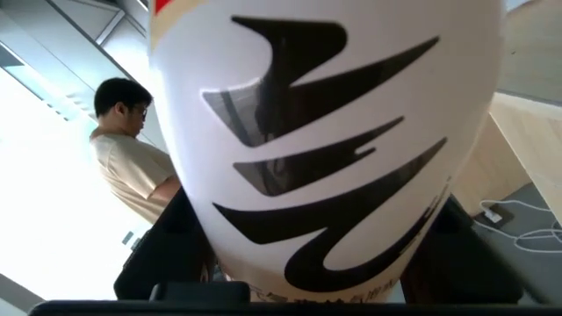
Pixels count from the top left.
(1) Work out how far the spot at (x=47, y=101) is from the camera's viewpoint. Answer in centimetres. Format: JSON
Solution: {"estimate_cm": 240.4}
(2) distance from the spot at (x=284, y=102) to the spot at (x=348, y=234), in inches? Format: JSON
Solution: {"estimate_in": 1.3}
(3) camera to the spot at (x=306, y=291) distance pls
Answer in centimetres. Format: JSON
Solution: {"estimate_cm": 7.5}
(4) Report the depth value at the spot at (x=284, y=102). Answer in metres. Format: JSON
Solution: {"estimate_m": 0.048}
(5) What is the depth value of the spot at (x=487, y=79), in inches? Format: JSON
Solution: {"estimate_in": 2.1}
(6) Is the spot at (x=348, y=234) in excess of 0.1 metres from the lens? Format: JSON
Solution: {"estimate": false}
